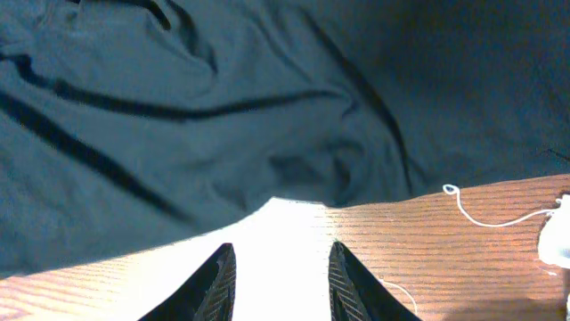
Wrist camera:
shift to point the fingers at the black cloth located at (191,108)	7.3 centimeters left / 1.3 centimeters up
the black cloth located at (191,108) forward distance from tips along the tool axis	15.1 centimeters
